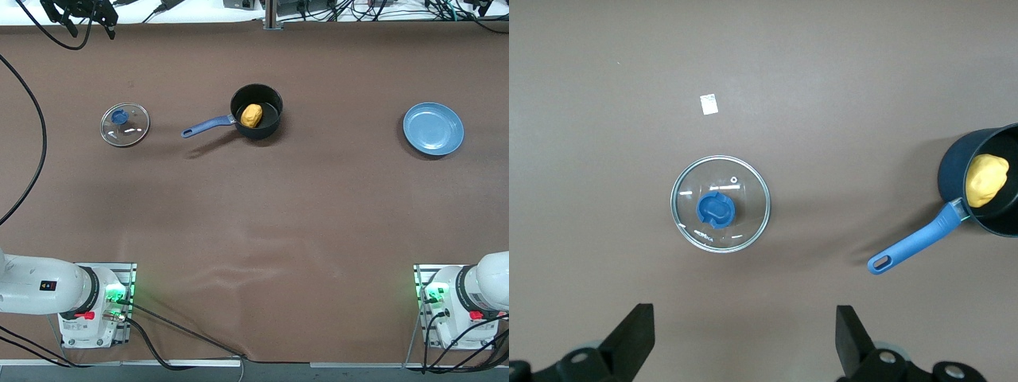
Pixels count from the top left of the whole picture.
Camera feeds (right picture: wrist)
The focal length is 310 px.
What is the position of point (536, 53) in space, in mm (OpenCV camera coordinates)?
(-372, -229, 497)

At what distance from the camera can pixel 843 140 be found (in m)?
0.52

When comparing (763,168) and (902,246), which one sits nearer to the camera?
(902,246)

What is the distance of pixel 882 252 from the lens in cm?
45.3

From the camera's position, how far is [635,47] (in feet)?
1.63

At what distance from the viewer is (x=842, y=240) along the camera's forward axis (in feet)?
1.81

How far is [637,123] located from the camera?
20.32 inches

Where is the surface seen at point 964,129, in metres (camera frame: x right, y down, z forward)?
(0.336, -0.110, 0.517)

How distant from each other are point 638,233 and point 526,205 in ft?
0.66

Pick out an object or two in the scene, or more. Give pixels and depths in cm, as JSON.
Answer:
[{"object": "lid", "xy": [721, 205], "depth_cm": 49.3}, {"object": "potato", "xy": [987, 181], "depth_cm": 48.2}]

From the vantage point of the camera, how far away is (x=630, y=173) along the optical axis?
53.1 cm

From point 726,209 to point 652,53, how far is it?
0.28 meters

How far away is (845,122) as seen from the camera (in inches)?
20.30

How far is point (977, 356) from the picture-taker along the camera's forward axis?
0.59m

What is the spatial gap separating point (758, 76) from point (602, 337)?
56.2 centimetres

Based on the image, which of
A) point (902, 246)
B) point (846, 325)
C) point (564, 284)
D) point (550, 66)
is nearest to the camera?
point (846, 325)

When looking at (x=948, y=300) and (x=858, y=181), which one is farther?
(x=948, y=300)

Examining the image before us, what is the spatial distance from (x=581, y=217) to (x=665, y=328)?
0.843ft
